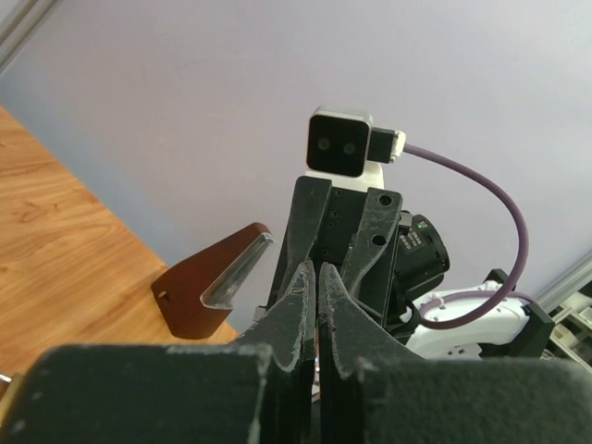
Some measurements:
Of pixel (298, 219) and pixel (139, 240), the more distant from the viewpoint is pixel (139, 240).
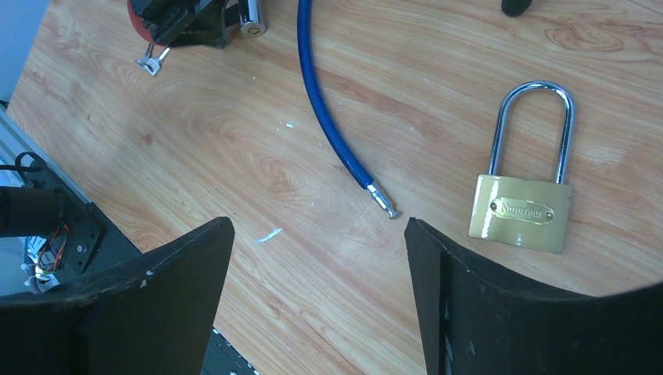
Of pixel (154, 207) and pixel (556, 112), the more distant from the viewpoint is pixel (154, 207).
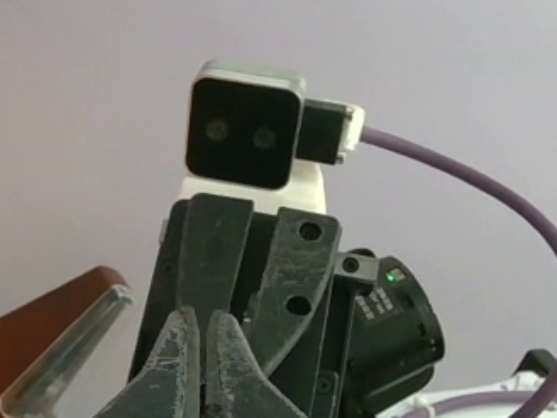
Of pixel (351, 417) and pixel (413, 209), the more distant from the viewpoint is pixel (413, 209).
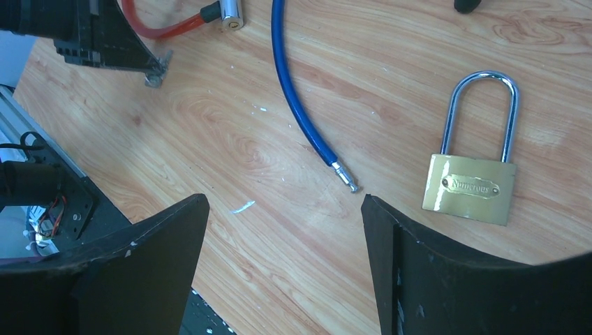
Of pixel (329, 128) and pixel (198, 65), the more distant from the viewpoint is pixel (198, 65).
